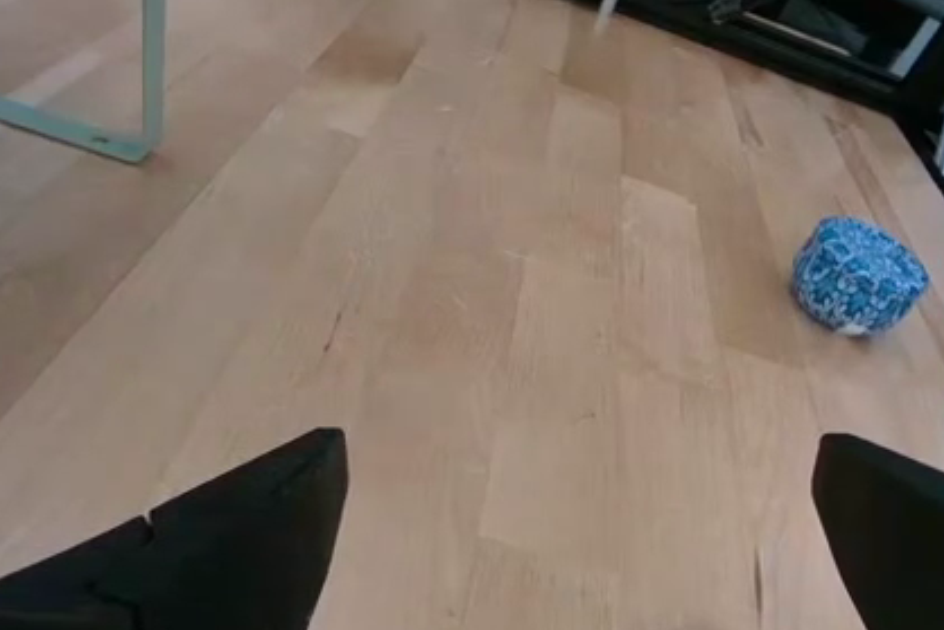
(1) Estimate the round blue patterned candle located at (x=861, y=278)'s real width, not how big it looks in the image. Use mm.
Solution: 59 mm
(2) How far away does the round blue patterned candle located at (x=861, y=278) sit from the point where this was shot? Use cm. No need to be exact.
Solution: 36 cm
